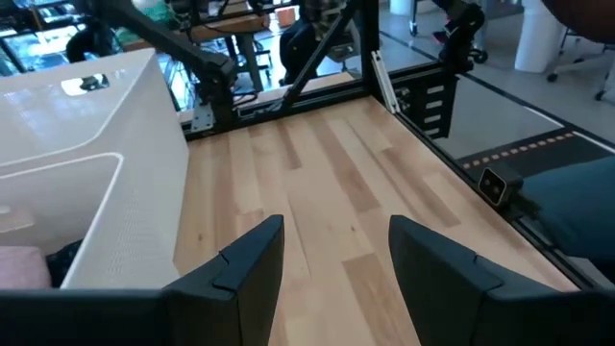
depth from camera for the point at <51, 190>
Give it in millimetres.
275 mm

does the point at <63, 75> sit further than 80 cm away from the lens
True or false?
false

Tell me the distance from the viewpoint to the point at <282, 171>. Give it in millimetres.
584 mm

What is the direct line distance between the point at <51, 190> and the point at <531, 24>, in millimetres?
3095 mm

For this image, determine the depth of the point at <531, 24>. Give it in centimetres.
237.5 cm

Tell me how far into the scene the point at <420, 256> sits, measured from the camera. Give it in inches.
3.2 in

